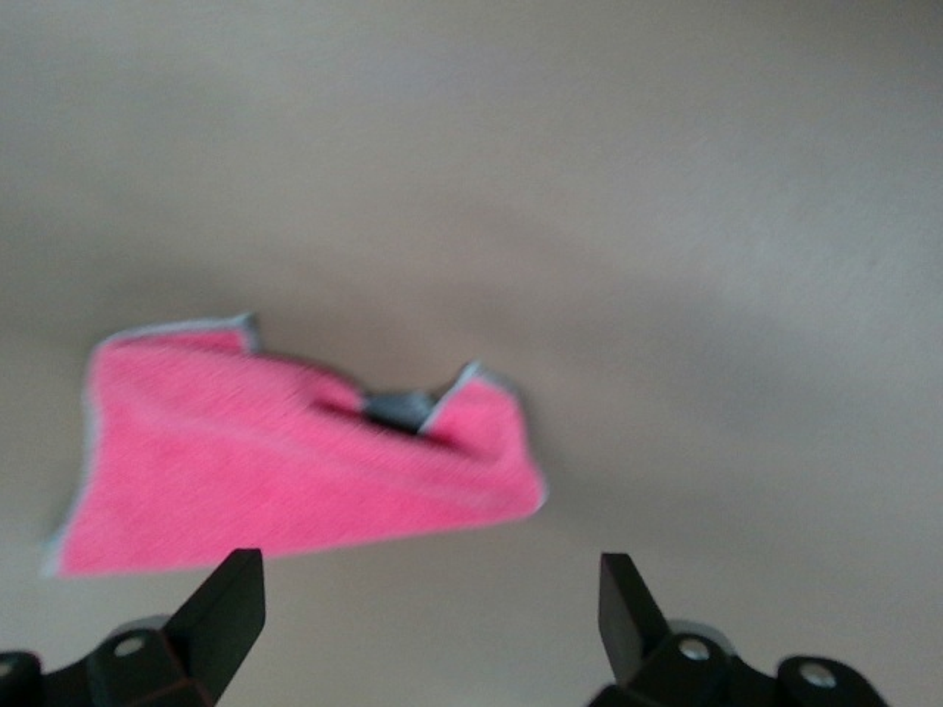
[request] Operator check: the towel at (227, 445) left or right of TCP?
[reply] left
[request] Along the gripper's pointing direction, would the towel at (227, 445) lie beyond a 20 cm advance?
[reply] no
